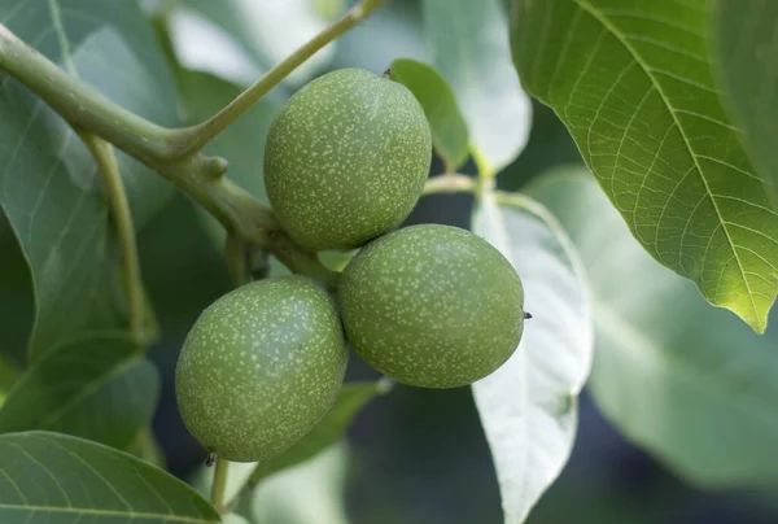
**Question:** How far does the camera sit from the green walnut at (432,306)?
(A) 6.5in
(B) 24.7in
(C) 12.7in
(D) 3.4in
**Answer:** (C) 12.7in

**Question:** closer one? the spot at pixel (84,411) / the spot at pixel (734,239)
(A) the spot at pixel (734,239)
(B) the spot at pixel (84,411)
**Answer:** (A) the spot at pixel (734,239)

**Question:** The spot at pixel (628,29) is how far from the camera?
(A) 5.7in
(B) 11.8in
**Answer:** (B) 11.8in

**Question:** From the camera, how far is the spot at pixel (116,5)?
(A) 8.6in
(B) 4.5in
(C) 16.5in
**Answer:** (C) 16.5in

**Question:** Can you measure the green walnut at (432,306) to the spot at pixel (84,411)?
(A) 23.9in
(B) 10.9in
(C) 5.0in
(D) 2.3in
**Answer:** (C) 5.0in

